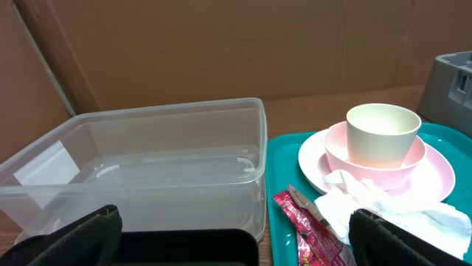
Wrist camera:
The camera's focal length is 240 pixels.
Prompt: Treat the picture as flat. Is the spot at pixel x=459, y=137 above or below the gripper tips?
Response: Above.

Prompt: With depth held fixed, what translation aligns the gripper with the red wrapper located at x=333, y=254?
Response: Right by 9.0 cm, down by 12.5 cm.

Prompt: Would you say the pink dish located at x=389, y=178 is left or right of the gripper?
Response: Right.

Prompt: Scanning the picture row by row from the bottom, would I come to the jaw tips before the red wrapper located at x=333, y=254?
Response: No.

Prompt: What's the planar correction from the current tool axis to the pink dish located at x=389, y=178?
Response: Right by 17.2 cm, down by 9.1 cm.

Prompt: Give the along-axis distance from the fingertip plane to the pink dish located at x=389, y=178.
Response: 14.8 cm.

